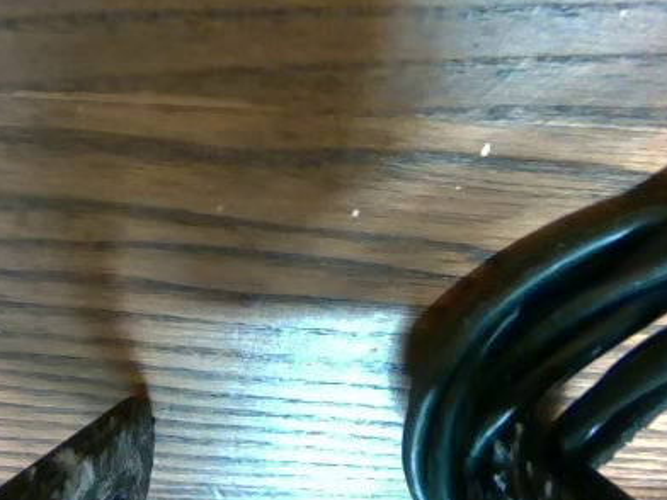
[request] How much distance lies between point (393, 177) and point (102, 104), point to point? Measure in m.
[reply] 0.039 meters.
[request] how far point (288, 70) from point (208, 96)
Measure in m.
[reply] 0.011 meters.
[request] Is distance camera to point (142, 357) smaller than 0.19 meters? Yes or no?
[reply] Yes.
